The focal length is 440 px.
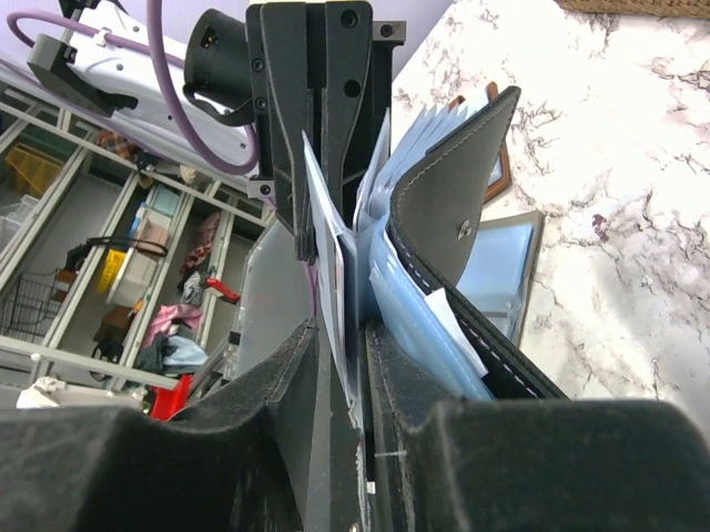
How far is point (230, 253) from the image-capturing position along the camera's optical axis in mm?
2981

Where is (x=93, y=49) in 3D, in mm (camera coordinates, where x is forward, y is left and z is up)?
(354, 218, 181)

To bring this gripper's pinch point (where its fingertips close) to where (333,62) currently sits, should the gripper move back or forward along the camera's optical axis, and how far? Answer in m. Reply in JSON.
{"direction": "forward", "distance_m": 0.044}

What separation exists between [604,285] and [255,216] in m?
2.988

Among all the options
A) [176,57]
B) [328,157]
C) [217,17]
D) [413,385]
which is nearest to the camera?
[413,385]

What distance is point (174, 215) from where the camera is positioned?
2.711 metres

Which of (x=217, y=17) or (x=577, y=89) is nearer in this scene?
(x=217, y=17)

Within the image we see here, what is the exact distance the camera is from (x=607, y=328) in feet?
0.897

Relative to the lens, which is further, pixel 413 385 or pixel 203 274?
pixel 203 274

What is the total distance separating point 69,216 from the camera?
244.0 cm

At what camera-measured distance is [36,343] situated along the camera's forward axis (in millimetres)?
2018

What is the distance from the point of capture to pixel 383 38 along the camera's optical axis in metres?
0.212

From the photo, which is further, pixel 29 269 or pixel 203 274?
pixel 203 274

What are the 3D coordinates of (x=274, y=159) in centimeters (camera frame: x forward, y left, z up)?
(22.4, 4.3, 5.7)

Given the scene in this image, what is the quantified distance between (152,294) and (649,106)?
2.400m

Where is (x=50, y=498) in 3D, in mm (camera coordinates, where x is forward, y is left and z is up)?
(31, 22, -16)

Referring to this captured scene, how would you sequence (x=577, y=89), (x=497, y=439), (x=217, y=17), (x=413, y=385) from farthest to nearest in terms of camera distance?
(x=577, y=89) → (x=217, y=17) → (x=413, y=385) → (x=497, y=439)

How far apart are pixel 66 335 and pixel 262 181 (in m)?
2.312

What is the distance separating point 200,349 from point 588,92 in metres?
2.161

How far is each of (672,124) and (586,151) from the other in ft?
0.200

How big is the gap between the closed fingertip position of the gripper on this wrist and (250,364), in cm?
74.6

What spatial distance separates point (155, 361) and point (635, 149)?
2150 millimetres

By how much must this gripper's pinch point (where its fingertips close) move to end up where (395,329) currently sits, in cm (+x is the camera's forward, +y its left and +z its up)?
(-2.4, -1.6, 0.2)

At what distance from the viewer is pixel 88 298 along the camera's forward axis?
225.2cm

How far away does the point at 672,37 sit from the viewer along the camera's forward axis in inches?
12.17

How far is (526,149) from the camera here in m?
0.398

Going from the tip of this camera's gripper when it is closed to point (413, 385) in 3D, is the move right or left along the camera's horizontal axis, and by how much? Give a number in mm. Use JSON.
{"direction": "right", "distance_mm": 17}
